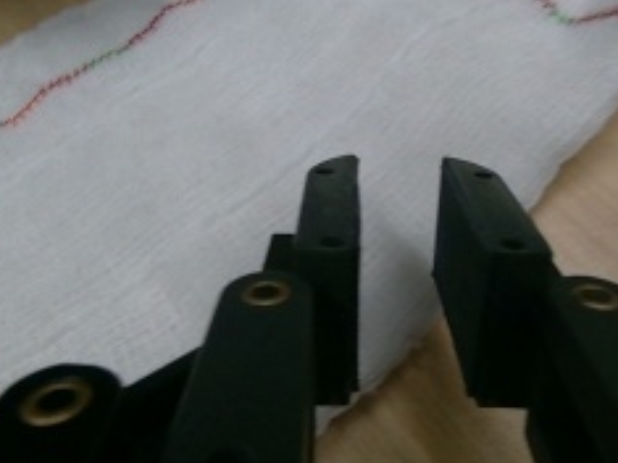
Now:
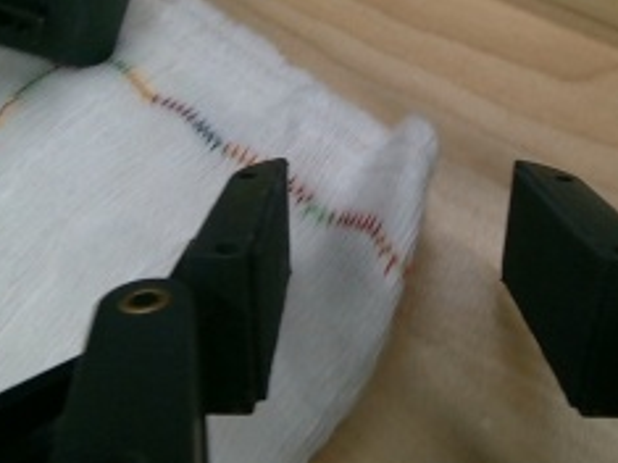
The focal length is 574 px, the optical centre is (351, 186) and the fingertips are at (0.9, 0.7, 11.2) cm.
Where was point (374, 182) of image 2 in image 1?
out of view
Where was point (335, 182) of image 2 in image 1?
out of view
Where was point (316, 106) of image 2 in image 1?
out of view
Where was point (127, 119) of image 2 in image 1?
out of view
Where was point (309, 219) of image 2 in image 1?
[553, 19]
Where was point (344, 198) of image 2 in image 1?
[584, 6]
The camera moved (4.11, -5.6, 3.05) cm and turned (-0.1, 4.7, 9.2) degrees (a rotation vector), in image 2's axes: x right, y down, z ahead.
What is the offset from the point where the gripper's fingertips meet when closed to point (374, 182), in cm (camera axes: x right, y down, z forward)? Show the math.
Same point in image 1: out of view, so can't triangulate
Depth ≈ 11.1 cm
Right of the camera = (x − centre x) × depth / focal length = (374 − 351) × 11.1 / 574 = 0.4 cm
Down from the camera = (y − centre y) × depth / focal length = (182 − 186) × 11.1 / 574 = -0.1 cm
Offset = (right, down, depth) − fingertips = (0.4, -0.1, 11.1) − (0.9, 0.7, 11.2) = (-0.5, -0.8, -0.1) cm
Between the fingers? yes
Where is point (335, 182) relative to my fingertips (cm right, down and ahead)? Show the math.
Same point in image 1: out of view, so can't triangulate
Depth ≈ 12.0 cm
Right of the camera = (x − centre x) × depth / focal length = (335 − 351) × 12.0 / 574 = -0.3 cm
Down from the camera = (y − centre y) × depth / focal length = (182 − 186) × 12.0 / 574 = -0.1 cm
Offset = (right, down, depth) − fingertips = (-0.3, -0.1, 12.0) − (0.9, 0.7, 11.2) = (-1.2, -0.8, 0.8) cm
Between the fingers? maybe
